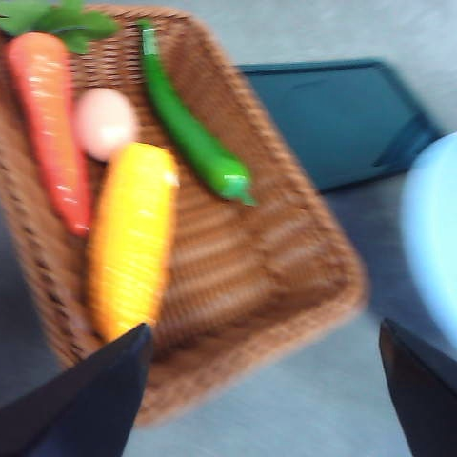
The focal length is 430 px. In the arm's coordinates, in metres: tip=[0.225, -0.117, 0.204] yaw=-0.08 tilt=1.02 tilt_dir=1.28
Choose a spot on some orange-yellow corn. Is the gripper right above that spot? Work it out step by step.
Orange-yellow corn: pixel (131, 235)
Where the gripper would land: (170, 446)
Gap right in the picture ≈ -0.047 m
Gap up in the picture ≈ 0.104 m
Picture right, in the arm's axes = (cos(yaw), sin(yaw)) = (cos(-0.08), sin(-0.08)) = (0.997, -0.080)
Picture up, in the arm's axes = (-sin(yaw), cos(yaw)) = (0.080, 0.997)
Move = gap right · picture right + gap up · picture up = -0.047 · (0.997, -0.080) + 0.104 · (0.080, 0.997) = (-0.039, 0.107) m
Target = tip + move = (0.225, -0.117) + (-0.039, 0.107) = (0.186, -0.010) m
Length of the move = √((-0.039)² + 0.107²) = 0.114 m
Lined up (within 0.02 m)? 0.114 ≥ 0.02, so no
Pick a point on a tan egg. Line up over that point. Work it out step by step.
Tan egg: pixel (106, 124)
Where the gripper would land: (170, 446)
Gap right in the picture ≈ -0.080 m
Gap up in the picture ≈ 0.190 m
Picture right, in the arm's axes = (cos(yaw), sin(yaw)) = (cos(-0.08), sin(-0.08)) = (0.997, -0.080)
Picture up, in the arm's axes = (-sin(yaw), cos(yaw)) = (0.080, 0.997)
Move = gap right · picture right + gap up · picture up = -0.080 · (0.997, -0.080) + 0.190 · (0.080, 0.997) = (-0.065, 0.196) m
Target = tip + move = (0.225, -0.117) + (-0.065, 0.196) = (0.160, 0.079) m
Length of the move = √((-0.065)² + 0.196²) = 0.206 m
Lined up to begin with (within 0.02 m)? 0.206 ≥ 0.02, so no
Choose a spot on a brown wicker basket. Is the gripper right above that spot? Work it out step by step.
Brown wicker basket: pixel (267, 275)
Where the gripper would land: (170, 446)
Gap right in the picture ≈ 0.057 m
Gap up in the picture ≈ 0.121 m
Picture right, in the arm's axes = (cos(yaw), sin(yaw)) = (cos(-0.08), sin(-0.08)) = (0.997, -0.080)
Picture up, in the arm's axes = (-sin(yaw), cos(yaw)) = (0.080, 0.997)
Move = gap right · picture right + gap up · picture up = 0.057 · (0.997, -0.080) + 0.121 · (0.080, 0.997) = (0.067, 0.116) m
Target = tip + move = (0.225, -0.117) + (0.067, 0.116) = (0.292, -0.001) m
Length of the move = √(0.067² + 0.116²) = 0.134 m
Lined up (within 0.02 m)? 0.134 ≥ 0.02, so no
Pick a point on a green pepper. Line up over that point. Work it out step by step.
Green pepper: pixel (223, 171)
Where the gripper would land: (170, 446)
Gap right in the picture ≈ 0.007 m
Gap up in the picture ≈ 0.178 m
Picture right, in the arm's axes = (cos(yaw), sin(yaw)) = (cos(-0.08), sin(-0.08)) = (0.997, -0.080)
Picture up, in the arm's axes = (-sin(yaw), cos(yaw)) = (0.080, 0.997)
Move = gap right · picture right + gap up · picture up = 0.007 · (0.997, -0.080) + 0.178 · (0.080, 0.997) = (0.021, 0.177) m
Target = tip + move = (0.225, -0.117) + (0.021, 0.177) = (0.246, 0.060) m
Length of the move = √(0.021² + 0.177²) = 0.178 m
Lined up to begin with (within 0.02 m)? 0.178 ≥ 0.02, so no
